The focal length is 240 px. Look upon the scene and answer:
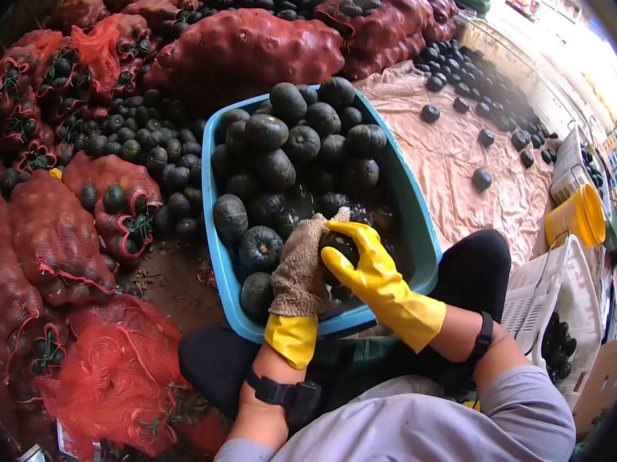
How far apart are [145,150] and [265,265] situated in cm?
70.5

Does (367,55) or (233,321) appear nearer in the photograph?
(233,321)

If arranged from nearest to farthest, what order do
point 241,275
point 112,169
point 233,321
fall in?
point 233,321
point 241,275
point 112,169

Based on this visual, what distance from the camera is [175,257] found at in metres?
0.760

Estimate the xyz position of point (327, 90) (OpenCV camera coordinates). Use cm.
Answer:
(5.3, -35.7, 52.9)

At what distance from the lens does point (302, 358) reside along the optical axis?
0.315 meters

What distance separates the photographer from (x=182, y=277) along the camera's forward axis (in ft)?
2.424

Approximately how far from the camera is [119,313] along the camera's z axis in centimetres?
59.3

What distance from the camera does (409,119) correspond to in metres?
0.916

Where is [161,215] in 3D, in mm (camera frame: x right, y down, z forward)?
(-534, -56, 745)

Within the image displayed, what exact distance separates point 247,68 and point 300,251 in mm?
840

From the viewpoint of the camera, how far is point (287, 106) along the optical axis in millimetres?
473

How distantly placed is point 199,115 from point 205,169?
64.6 cm

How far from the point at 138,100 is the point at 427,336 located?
1395 mm

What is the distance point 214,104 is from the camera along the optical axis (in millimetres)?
907

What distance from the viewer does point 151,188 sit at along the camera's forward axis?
0.701 metres

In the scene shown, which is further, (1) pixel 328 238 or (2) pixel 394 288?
(1) pixel 328 238

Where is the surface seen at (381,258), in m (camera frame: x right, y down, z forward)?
(0.102, 0.038, 0.318)

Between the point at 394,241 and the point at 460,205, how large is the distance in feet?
1.635

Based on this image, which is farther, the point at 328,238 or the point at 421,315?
the point at 328,238

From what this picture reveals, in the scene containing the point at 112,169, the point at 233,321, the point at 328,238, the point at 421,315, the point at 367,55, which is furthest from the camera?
the point at 367,55

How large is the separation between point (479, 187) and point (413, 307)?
2.662 ft

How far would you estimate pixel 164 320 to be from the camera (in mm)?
670
